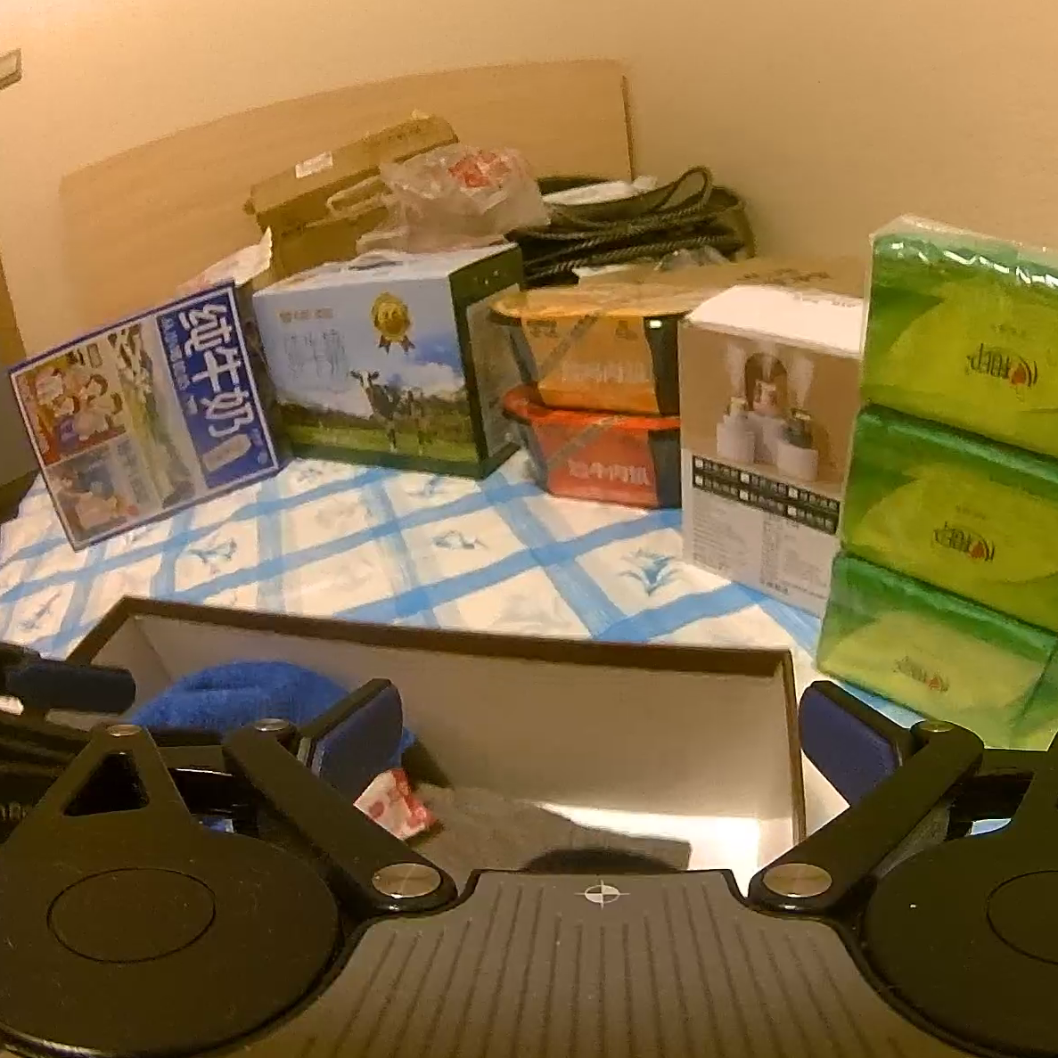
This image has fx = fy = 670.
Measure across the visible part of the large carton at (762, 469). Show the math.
Actual size ≈ 20.5 cm
Endpoints: (755, 587), (775, 286)
Size in the image = √((775 − 755)² + (587 − 286)²) = 302 px
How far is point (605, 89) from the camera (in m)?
1.37
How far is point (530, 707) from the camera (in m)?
0.27
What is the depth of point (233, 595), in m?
0.50
